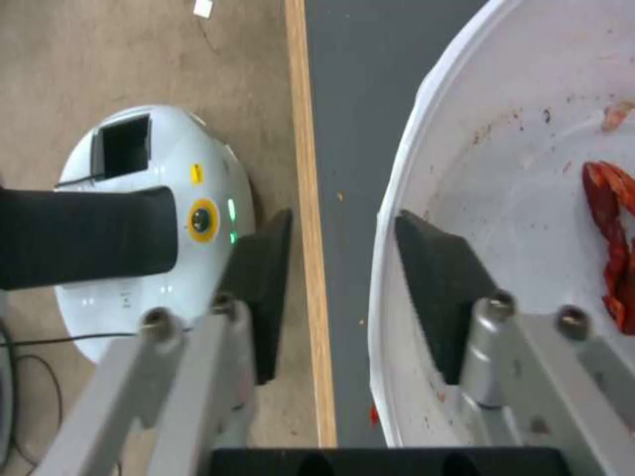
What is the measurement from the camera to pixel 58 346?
1182 mm

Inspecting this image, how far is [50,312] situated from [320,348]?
1400mm

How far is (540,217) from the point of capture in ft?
0.67

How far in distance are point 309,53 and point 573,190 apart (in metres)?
0.19

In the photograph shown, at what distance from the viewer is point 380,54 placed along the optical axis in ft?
0.74

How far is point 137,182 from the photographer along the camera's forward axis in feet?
2.77

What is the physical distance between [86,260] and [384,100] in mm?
756

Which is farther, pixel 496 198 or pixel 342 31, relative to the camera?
pixel 342 31

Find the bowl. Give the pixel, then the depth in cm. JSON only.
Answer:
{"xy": [529, 166], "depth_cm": 20.5}

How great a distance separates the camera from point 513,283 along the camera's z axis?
0.21 m

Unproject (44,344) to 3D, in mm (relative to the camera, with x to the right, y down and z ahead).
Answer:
(-1028, 301, 1196)

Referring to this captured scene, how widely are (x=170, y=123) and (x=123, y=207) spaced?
0.698ft

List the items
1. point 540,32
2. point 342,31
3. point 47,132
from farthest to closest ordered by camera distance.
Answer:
point 47,132 → point 342,31 → point 540,32

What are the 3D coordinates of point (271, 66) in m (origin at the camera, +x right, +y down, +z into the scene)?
(-0.154, -0.428, 1.062)

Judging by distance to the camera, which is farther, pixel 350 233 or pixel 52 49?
pixel 52 49

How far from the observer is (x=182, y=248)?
0.81 meters

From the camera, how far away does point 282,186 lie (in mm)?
1060

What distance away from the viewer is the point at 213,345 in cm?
7.2
